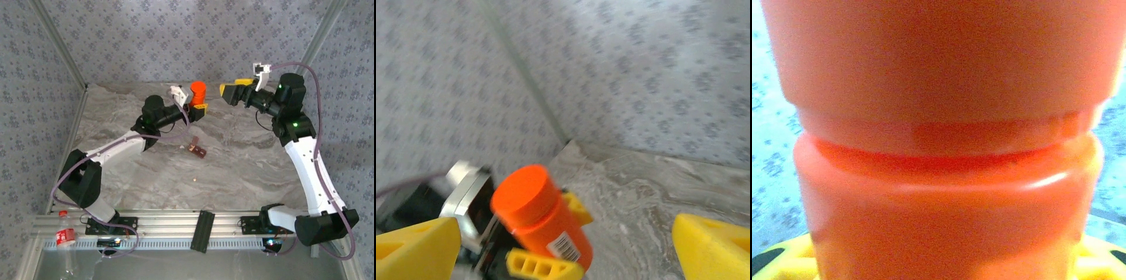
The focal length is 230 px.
Input: Determine whether the cap seen at (520, 188) is positioned farther from the camera than pixel (659, 141). Answer yes or no.
Output: no
Input: What distance separates pixel (630, 135) from the camera? Answer in cm. Tell me briefly.
Output: I'd estimate 74.3 cm.
Input: Tell me the distance between the camera and pixel (492, 9). Answer in cm. Tell me briefly.
Output: 76.9 cm, roughly.
Input: What's the depth of pixel (576, 241) in this frame? Answer in cm. Tell me briefly.
Output: Somewhere near 19.6 cm.
Input: What is the Euclidean distance between pixel (618, 11) and the cap seen at (520, 188)? Answer in cm. Tell me briefly.
Output: The distance is about 47.3 cm.
Input: Distance of pixel (618, 11) from the lens? Answer in cm. Tell me briefly.
Output: 49.2 cm, roughly.
Input: Let me know the depth of pixel (402, 264). Answer in cm. Tell me briefly.
Output: Its depth is about 6.3 cm.
